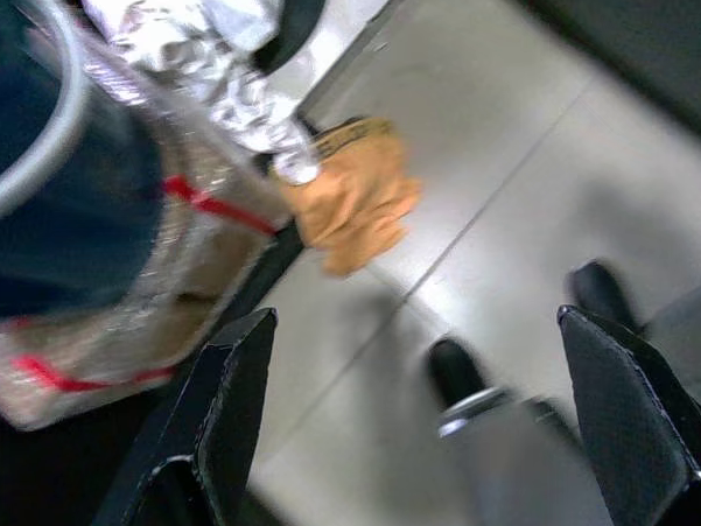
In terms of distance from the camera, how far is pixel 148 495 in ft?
0.197

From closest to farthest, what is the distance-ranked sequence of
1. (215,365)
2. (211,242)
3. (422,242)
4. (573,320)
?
(215,365), (573,320), (211,242), (422,242)

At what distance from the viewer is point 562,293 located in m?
0.635

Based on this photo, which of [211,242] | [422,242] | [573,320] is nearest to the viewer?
[573,320]

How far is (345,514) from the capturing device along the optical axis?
649mm

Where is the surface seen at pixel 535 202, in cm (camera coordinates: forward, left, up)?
(64.6, -25.6, 8.3)

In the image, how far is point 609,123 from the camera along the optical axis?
640 mm

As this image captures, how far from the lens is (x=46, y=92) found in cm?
27.6

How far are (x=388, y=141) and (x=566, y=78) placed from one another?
26.5cm

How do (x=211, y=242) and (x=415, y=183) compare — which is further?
(x=415, y=183)

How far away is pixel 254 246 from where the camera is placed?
1.952 ft

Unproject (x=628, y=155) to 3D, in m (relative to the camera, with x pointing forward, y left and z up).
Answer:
(0.635, -0.379, 0.146)

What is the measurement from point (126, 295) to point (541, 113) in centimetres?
57.2

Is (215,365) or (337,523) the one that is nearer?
(215,365)

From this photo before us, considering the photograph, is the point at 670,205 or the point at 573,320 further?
the point at 670,205

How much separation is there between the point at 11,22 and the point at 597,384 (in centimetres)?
33.8

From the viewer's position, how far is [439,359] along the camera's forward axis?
0.631 metres

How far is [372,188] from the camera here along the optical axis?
633 mm

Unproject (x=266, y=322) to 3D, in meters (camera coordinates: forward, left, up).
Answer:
(0.105, 0.019, -0.013)

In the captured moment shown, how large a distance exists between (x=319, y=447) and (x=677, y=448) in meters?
0.646

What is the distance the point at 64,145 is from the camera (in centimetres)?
24.9

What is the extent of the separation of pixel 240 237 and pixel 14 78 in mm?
299

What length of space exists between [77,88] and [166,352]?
0.368 m
